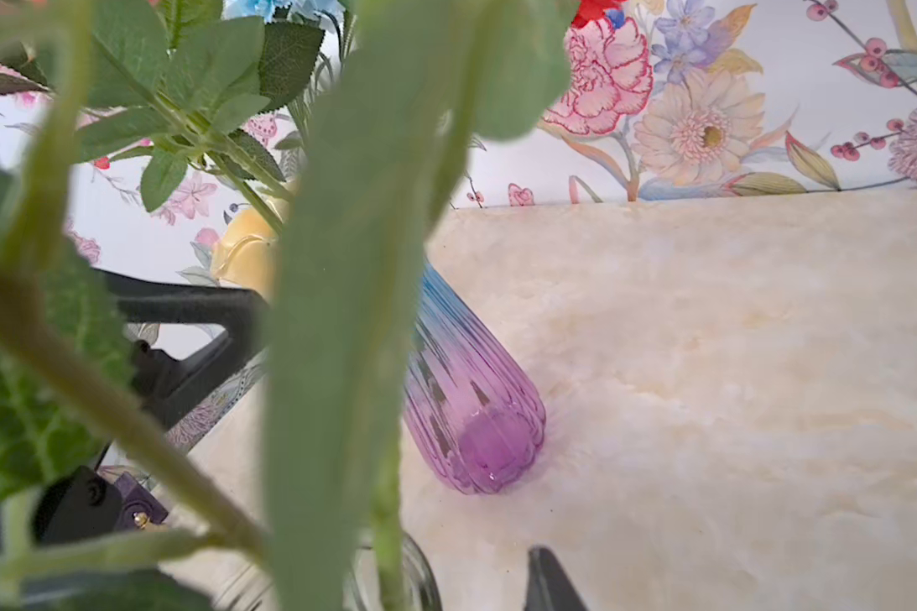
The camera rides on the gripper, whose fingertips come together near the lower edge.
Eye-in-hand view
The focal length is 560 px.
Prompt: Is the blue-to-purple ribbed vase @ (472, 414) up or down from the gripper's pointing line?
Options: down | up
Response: down

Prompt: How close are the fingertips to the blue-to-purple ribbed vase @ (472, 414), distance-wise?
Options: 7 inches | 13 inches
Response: 13 inches

